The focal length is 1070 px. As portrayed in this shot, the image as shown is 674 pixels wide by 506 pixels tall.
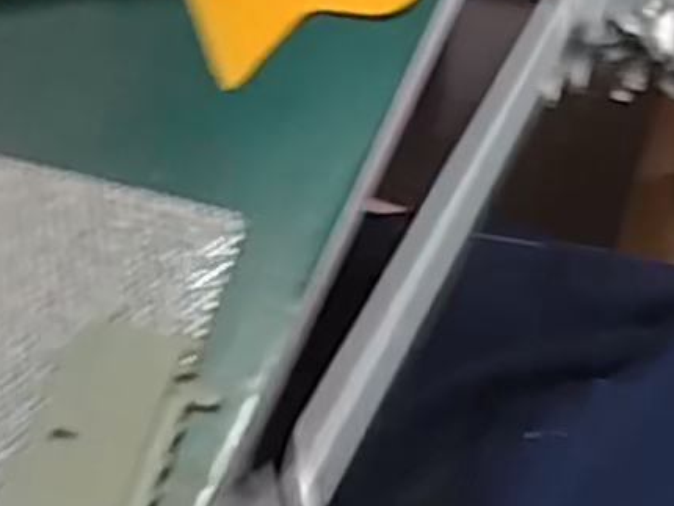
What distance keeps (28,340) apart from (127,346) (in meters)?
0.04

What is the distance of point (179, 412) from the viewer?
0.40 meters

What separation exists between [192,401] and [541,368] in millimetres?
153

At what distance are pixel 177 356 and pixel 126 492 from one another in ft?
0.17

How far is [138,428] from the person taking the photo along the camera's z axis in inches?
15.52

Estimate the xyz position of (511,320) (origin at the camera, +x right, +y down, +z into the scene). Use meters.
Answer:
(0.080, 0.031, 0.486)

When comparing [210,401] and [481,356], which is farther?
[481,356]

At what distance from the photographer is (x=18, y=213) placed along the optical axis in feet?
1.45

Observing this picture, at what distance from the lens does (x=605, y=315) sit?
46.2 centimetres

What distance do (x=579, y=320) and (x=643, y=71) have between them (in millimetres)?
249

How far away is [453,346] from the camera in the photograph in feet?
1.59

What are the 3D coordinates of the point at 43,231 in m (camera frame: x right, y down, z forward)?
(-0.116, -0.010, 0.438)

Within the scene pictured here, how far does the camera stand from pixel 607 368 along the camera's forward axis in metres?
0.44

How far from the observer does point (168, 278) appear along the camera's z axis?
42.3 cm

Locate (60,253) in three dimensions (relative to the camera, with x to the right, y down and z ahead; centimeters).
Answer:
(-10.7, -0.1, 43.3)

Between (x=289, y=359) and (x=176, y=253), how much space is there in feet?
0.21

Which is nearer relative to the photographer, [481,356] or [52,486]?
[52,486]

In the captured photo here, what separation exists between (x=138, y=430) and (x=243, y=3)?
200 mm

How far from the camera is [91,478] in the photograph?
1.270 ft

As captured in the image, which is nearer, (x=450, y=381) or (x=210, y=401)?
(x=210, y=401)

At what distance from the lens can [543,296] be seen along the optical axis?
48.9 centimetres
